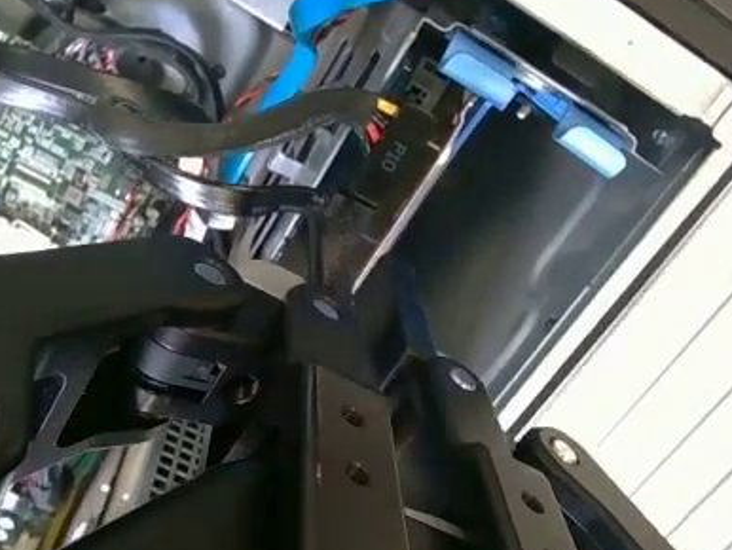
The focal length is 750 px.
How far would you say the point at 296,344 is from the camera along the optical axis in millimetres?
111

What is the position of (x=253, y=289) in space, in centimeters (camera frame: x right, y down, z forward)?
(-1.8, 0.2, 11.9)

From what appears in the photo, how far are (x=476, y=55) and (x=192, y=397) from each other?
98mm

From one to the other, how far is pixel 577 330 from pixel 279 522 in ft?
0.399

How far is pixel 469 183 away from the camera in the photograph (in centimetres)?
28.4

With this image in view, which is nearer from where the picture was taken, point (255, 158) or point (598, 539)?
point (598, 539)

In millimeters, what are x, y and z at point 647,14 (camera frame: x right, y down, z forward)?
(54, -50, 150)

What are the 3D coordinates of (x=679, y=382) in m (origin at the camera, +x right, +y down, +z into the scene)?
(0.160, 0.055, 0.390)

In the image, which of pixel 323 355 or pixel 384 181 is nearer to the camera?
pixel 323 355

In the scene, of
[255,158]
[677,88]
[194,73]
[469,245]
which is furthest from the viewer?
[194,73]

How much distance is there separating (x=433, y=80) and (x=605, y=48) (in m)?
0.038

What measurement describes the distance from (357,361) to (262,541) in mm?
41

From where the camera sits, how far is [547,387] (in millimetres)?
191

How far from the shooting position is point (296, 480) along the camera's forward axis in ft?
0.268

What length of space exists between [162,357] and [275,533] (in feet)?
0.119

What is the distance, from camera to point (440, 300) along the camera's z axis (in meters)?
0.261

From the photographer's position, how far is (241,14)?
0.977 ft

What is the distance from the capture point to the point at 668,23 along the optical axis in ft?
0.496

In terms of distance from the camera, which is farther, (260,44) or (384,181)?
(260,44)

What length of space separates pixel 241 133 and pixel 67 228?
0.649 ft

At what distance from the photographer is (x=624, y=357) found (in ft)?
1.255

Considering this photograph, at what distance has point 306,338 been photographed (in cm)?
11.4

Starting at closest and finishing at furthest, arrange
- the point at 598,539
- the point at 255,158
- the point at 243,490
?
the point at 243,490 → the point at 598,539 → the point at 255,158
